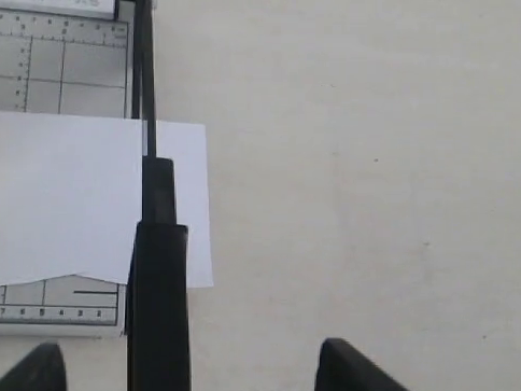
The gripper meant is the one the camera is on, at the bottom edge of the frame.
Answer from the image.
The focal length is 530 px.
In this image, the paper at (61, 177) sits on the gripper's left.
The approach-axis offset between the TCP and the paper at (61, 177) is 21 cm.
